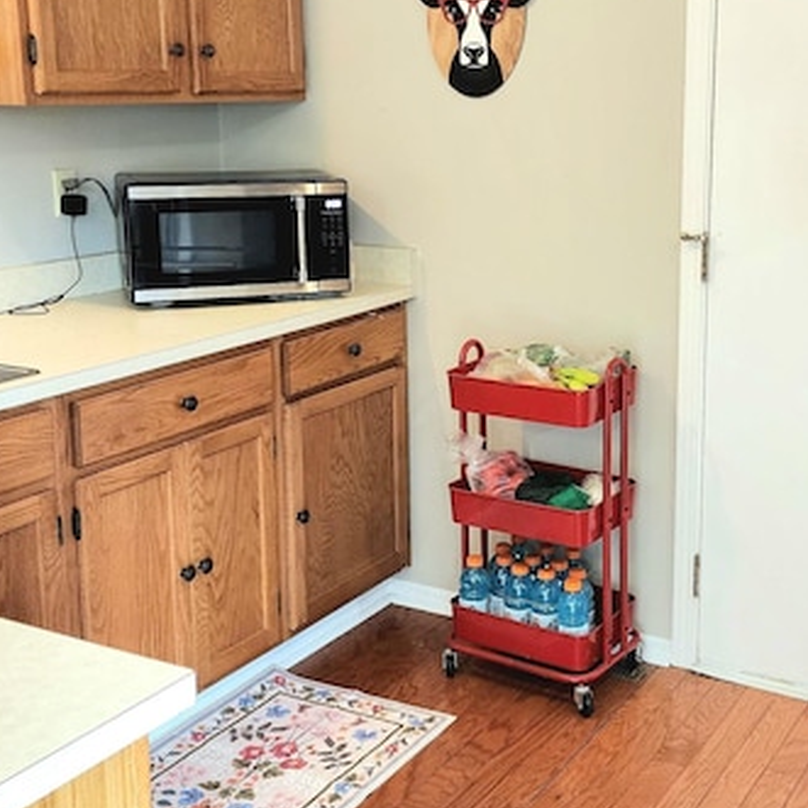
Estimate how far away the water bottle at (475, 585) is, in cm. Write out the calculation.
Edges: (478, 552), (472, 609)
Actual size ≈ 14.2 cm
Size in pixels = √((478 - 472)² + (609 - 552)²) = 57 px
Focal length ≈ 1330 px
Depth = focal length · actual size / size in pixels = 1330 · 14.2 / 57 = 331.3 cm
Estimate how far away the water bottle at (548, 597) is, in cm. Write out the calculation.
Edges: (549, 564), (543, 628)
Actual size ≈ 15.3 cm
Size in pixels = √((549 - 543)² + (628 - 564)²) = 64 px
Depth = focal length · actual size / size in pixels = 1330 · 15.3 / 64 = 318.0 cm
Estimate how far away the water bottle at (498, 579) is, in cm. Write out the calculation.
Edges: (503, 541), (495, 616)
Actual size ≈ 18.2 cm
Size in pixels = √((503 - 495)² + (616 - 541)²) = 75 px
Depth = focal length · actual size / size in pixels = 1330 · 18.2 / 75 = 322.7 cm
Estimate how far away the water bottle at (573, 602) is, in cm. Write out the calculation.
Edges: (577, 568), (574, 636)
Actual size ≈ 15.8 cm
Size in pixels = √((577 - 574)² + (636 - 568)²) = 68 px
Depth = focal length · actual size / size in pixels = 1330 · 15.8 / 68 = 309.0 cm
